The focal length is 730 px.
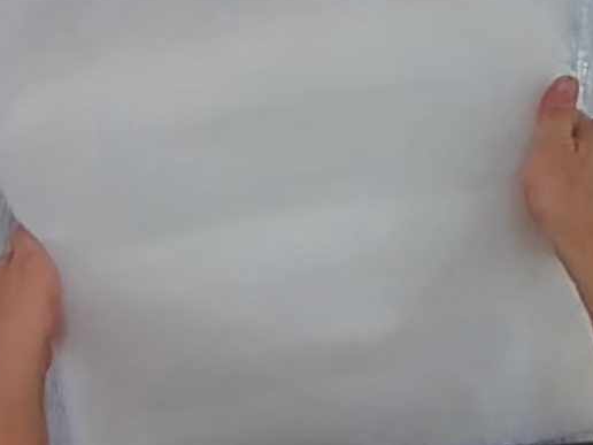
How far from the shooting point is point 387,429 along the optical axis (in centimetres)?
64.6

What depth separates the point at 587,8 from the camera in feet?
2.121

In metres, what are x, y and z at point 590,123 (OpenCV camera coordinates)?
(0.228, -0.079, 0.603)

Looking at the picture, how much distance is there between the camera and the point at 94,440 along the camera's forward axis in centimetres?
62.1

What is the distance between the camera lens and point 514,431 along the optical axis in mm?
653

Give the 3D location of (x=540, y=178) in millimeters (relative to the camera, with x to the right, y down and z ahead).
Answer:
(180, -34, 570)

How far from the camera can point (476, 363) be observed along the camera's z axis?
0.644 m

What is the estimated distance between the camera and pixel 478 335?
0.642 meters

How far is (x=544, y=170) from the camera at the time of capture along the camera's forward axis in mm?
567

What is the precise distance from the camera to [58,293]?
562mm

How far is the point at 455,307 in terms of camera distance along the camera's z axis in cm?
63.5

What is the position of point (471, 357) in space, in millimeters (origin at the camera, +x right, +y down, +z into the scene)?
(145, 112, 643)
